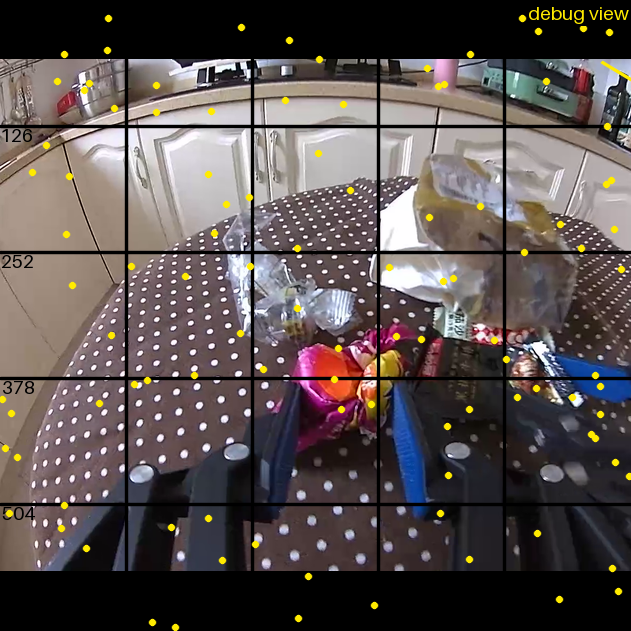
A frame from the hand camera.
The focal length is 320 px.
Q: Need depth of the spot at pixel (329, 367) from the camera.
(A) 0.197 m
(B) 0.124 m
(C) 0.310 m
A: (B)
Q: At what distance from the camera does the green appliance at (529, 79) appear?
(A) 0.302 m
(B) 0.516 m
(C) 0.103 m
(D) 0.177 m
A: (B)
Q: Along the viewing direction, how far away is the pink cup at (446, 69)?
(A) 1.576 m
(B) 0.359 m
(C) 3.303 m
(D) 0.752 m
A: (D)
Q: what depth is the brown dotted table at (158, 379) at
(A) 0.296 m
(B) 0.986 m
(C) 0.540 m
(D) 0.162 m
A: (D)
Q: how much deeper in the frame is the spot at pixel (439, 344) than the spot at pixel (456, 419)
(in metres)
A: 0.022 m
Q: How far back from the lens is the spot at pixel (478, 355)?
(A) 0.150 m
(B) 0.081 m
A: (A)
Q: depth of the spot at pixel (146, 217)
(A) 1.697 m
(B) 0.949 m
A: (B)
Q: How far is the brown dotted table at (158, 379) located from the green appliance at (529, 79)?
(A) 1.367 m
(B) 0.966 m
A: (B)
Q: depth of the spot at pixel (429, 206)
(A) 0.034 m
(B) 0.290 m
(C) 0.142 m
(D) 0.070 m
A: (C)
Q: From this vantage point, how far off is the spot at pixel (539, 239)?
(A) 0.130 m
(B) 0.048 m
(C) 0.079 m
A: (A)
